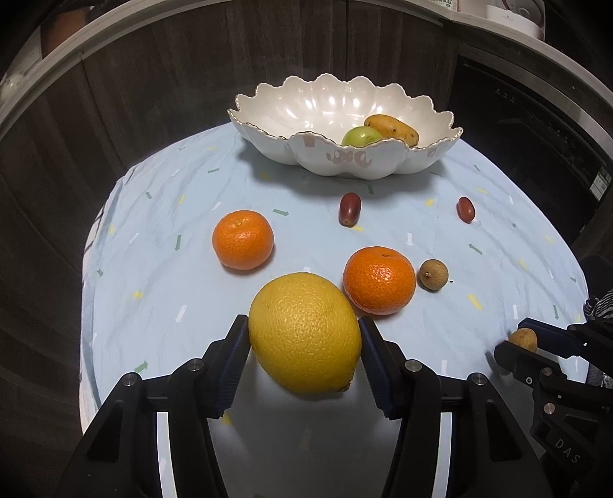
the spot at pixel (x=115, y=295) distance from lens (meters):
0.16
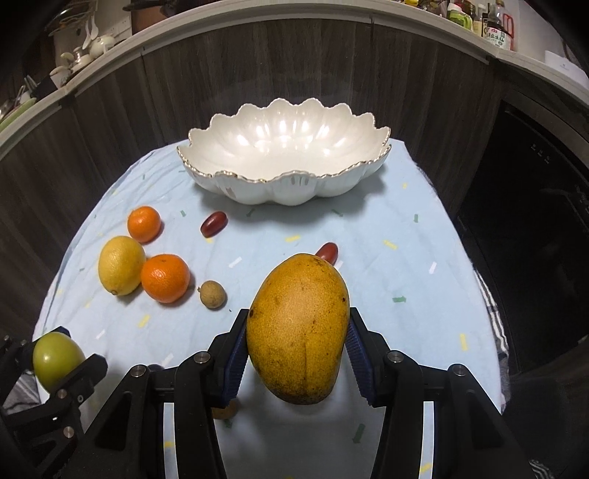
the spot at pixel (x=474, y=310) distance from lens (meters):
0.16
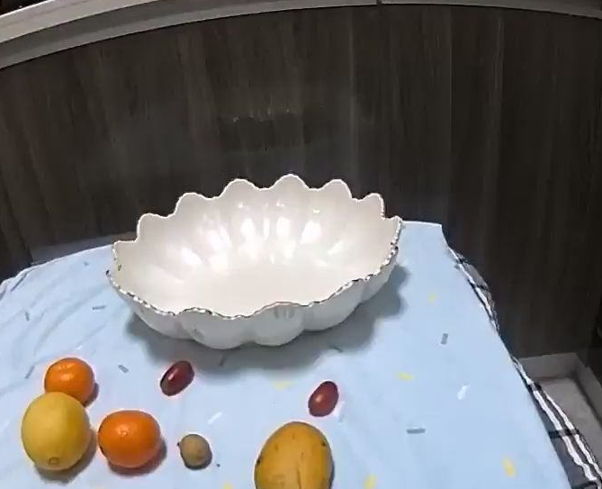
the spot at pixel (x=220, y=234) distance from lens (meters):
0.64
